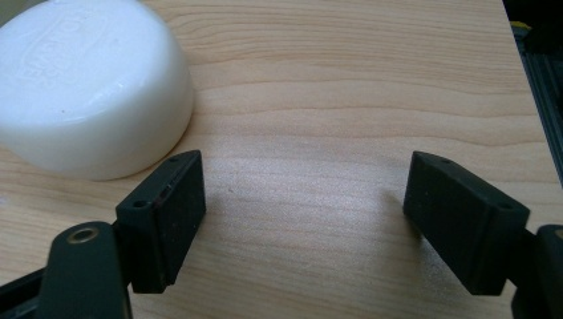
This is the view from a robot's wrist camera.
What's the camera's distance to the soap @ (85, 85) (cm)? Spell it out.
Eight centimetres

What's the camera's distance to the spot at pixel (371, 277) (cm)? Spell it out.
Nine centimetres

What's the camera's distance to the spot at pixel (105, 243) (cm)? Spell it out.
Six centimetres

What's the camera's distance to the spot at pixel (101, 81) (cm)? Spell it out.
Nine centimetres

What's the camera's distance to the spot at pixel (384, 173) (cm)? Spell it out.
Eleven centimetres

